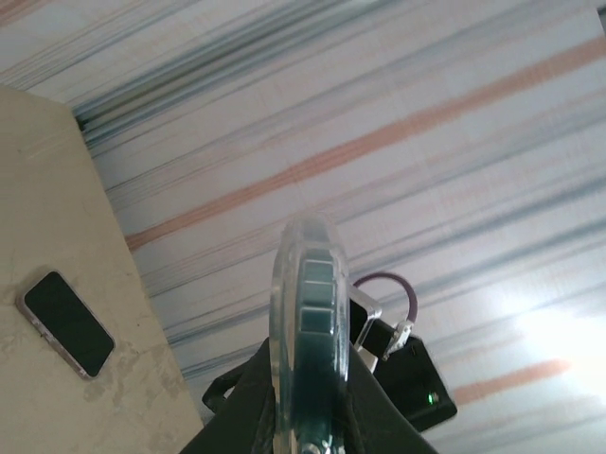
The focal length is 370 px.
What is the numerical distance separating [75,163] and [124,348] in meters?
0.328

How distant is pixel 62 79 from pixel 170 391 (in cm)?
55.9

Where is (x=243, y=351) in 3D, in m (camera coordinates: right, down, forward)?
(-0.114, 0.261, 0.757)

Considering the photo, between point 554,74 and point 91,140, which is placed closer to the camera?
point 554,74

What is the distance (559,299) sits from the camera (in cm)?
68.7

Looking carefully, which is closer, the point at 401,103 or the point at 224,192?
the point at 401,103

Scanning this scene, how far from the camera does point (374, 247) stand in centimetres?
71.4

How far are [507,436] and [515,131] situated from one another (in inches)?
23.22

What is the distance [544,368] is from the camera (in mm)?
700

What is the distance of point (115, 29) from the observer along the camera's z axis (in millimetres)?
528

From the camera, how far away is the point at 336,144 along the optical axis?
0.704 metres

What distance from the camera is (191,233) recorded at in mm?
747

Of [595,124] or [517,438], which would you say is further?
[517,438]

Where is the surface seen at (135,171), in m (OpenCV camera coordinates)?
(-0.332, -0.108, 0.747)

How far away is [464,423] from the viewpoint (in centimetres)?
72.5

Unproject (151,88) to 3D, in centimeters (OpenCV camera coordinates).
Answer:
(-28.3, -26.2, 70.5)

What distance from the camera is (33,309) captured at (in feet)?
1.460

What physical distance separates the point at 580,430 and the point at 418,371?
25.28 inches

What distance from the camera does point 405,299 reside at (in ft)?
2.354

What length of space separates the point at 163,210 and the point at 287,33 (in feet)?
1.372

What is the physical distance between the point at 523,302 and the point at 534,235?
0.128 m
